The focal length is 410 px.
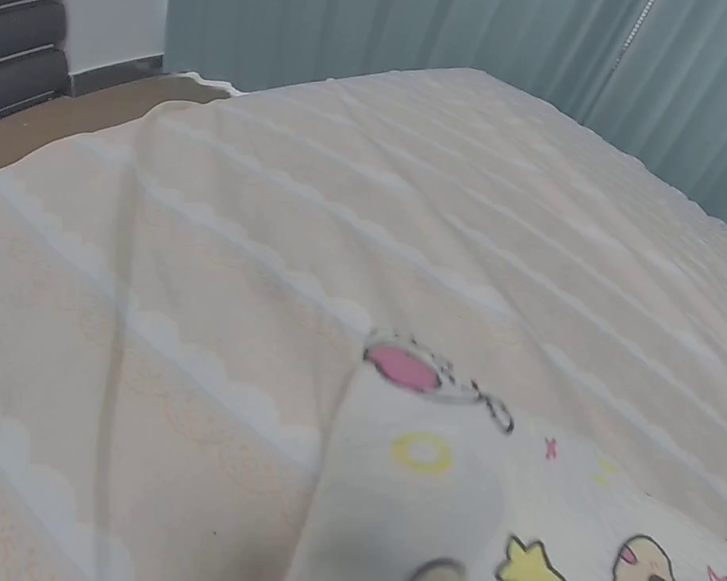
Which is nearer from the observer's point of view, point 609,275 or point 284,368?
point 284,368

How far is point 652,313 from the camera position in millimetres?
323

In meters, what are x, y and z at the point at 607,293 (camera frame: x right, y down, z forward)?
(0.203, -0.005, 0.317)

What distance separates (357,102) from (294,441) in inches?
17.88

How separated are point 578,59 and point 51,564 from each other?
148.9 cm

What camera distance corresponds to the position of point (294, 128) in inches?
15.10

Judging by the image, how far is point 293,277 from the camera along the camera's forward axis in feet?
0.713

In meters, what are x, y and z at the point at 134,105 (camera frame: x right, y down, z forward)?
(-0.834, -0.720, 1.417)

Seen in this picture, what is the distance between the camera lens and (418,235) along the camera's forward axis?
286 mm

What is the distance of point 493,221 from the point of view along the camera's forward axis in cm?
34.3

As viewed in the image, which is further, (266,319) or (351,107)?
(351,107)

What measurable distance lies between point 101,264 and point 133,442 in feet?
0.342

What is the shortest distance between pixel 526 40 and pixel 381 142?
3.561 ft

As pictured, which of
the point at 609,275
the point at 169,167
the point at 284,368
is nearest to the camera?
the point at 284,368

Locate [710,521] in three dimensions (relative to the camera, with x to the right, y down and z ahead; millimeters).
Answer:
(206, 122, 167)

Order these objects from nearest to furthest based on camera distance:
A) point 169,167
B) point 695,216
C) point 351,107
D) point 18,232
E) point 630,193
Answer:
1. point 18,232
2. point 169,167
3. point 351,107
4. point 630,193
5. point 695,216

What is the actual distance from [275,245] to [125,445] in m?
0.138

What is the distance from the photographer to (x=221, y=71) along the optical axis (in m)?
1.679

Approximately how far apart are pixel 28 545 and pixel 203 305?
0.400 ft

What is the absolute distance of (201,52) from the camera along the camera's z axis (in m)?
1.663

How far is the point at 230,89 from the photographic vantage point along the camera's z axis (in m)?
1.708

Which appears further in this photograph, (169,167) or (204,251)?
(169,167)

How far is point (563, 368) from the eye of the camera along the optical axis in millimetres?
224
